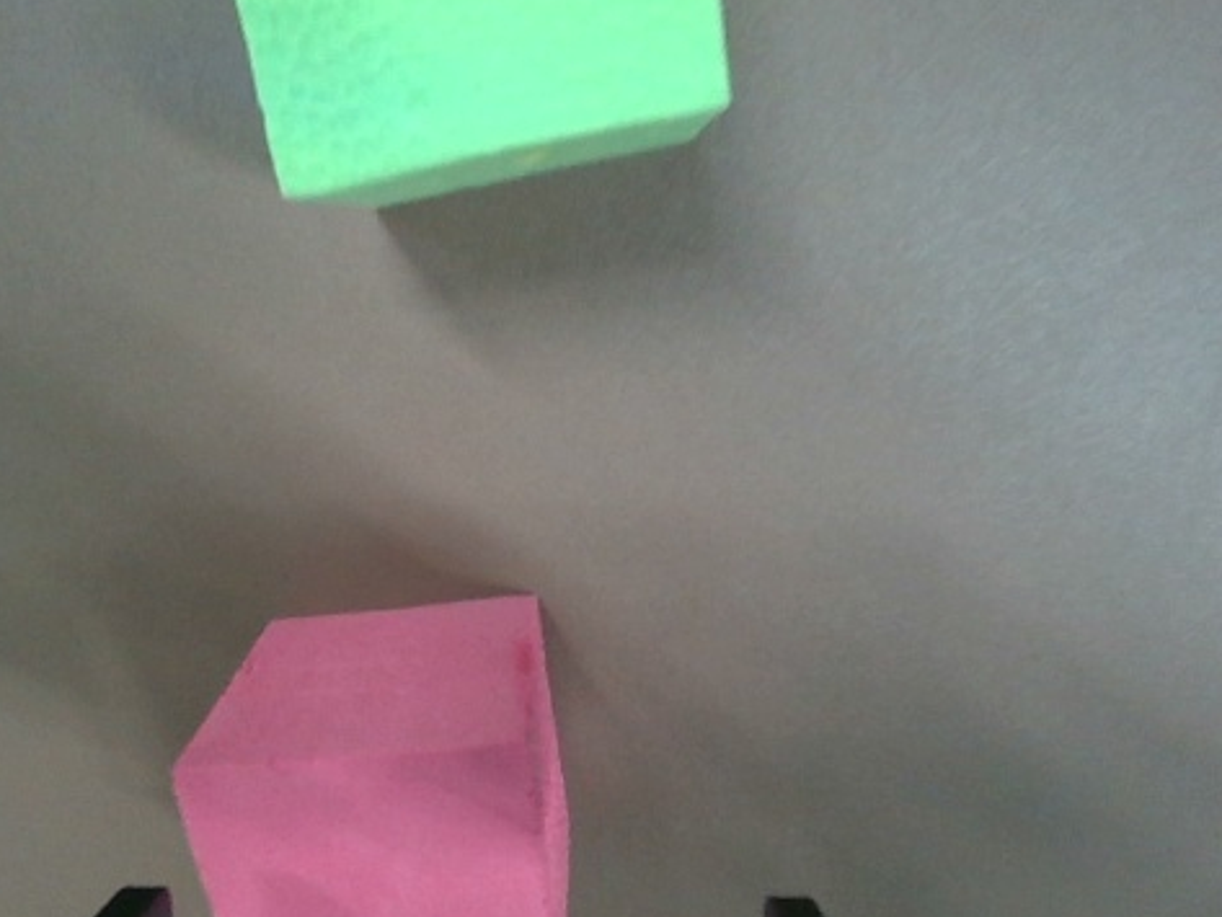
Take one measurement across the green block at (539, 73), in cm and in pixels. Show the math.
Physical size: about 6.0 cm
Opposite edges: (251, 73), (729, 73)
Size in the image = 729 - 251 = 478 px
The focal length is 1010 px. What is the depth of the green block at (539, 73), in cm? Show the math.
Distance from the camera = focal length * physical size / size in the image = 1010 * 6.0 / 478 = 12.7 cm
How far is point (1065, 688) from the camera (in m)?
0.218
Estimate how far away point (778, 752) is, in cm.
22.6
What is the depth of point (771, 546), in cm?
20.8
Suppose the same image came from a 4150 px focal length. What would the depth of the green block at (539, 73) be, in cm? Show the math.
Distance from the camera = focal length * physical size / size in the image = 4150 * 6.0 / 478 = 52.1 cm
